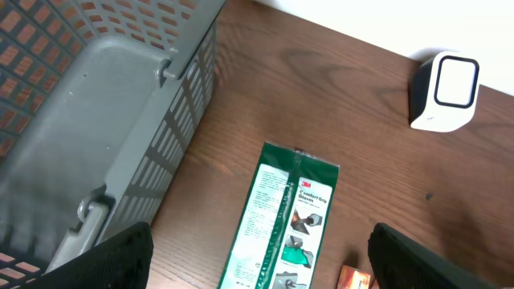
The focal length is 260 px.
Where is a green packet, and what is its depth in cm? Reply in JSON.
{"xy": [274, 254], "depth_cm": 40.4}
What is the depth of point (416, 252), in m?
0.070
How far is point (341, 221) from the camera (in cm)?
43.8
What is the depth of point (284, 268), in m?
0.399
